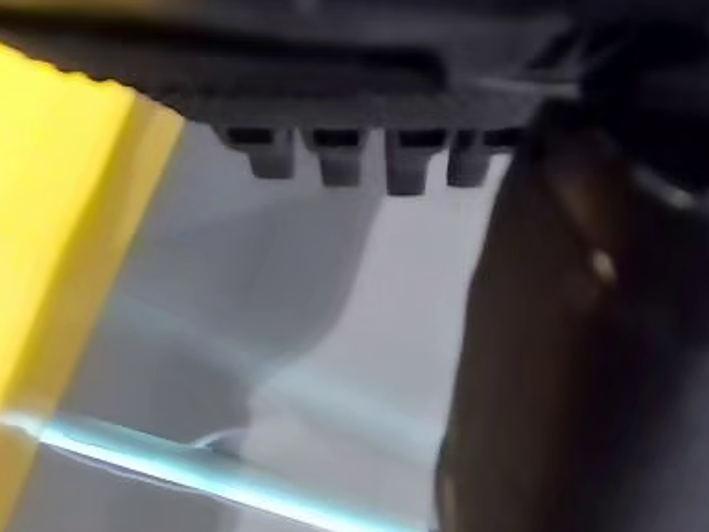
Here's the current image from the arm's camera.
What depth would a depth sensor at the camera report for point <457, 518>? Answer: about 7.5 cm
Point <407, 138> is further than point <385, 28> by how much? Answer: about 4.7 cm
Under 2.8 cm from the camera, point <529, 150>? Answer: no
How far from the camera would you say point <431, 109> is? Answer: about 6.8 cm
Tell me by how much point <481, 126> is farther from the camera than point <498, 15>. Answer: about 2.6 cm
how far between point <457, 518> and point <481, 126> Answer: about 5.3 cm
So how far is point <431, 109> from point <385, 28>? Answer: about 1.9 cm
